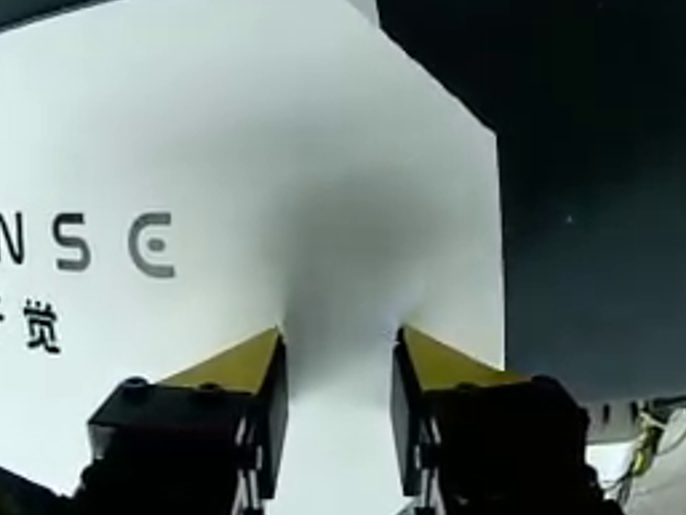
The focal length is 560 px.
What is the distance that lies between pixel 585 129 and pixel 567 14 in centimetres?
3.5

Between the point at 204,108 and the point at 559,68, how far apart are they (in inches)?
3.84

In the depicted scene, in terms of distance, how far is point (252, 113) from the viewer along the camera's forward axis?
0.124m

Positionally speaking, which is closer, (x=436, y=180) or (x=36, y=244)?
(x=436, y=180)

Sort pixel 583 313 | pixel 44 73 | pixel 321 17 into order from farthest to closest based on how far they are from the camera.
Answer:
pixel 583 313, pixel 44 73, pixel 321 17

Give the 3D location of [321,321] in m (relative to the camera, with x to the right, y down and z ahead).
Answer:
(-0.005, 0.015, 0.131)

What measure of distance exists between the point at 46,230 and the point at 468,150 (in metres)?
0.117

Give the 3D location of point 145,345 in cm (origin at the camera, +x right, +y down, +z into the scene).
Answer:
(-5.2, 2.5, 14.3)

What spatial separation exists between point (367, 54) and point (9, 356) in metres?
0.147

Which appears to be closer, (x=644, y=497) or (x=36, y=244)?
(x=36, y=244)

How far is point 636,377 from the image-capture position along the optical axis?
0.200m

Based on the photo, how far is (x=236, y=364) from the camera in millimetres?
103

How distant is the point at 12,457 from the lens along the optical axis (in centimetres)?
17.4

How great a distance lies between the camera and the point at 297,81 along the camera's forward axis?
0.120m

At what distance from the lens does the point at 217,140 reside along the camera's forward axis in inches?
5.00

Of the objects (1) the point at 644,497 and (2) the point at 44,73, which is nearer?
(2) the point at 44,73

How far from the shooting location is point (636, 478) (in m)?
1.389

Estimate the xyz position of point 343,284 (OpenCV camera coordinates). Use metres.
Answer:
(0.000, 0.006, 0.128)

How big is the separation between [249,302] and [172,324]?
0.023m

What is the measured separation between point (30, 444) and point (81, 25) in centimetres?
14.0

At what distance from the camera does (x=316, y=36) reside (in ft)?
0.380

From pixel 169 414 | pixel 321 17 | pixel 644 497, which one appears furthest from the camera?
pixel 644 497

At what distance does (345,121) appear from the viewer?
4.71 inches
